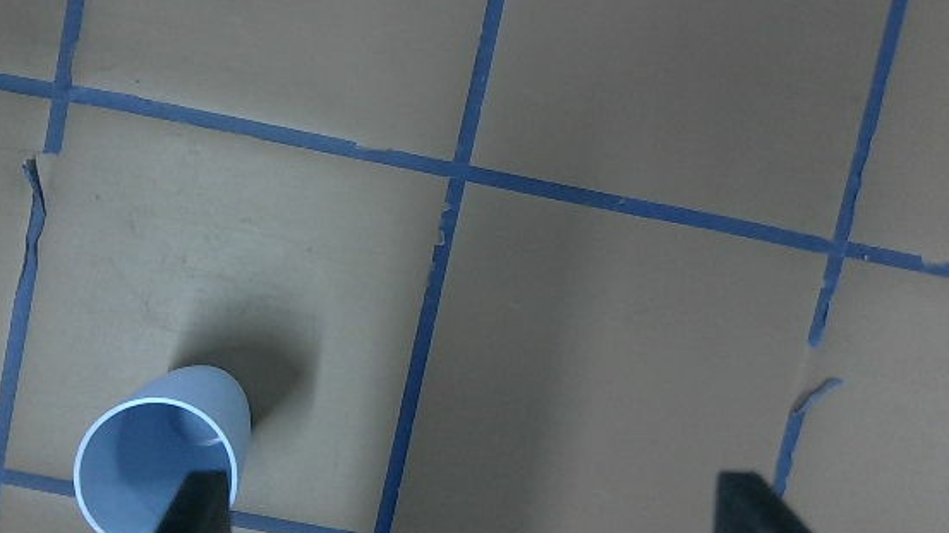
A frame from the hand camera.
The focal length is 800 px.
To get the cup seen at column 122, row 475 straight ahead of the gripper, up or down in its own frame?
Move the gripper down.

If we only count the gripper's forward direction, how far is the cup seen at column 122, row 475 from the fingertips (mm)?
Around 245 millimetres to go.

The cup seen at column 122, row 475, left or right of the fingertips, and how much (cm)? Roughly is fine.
Something like 16 centimetres left.

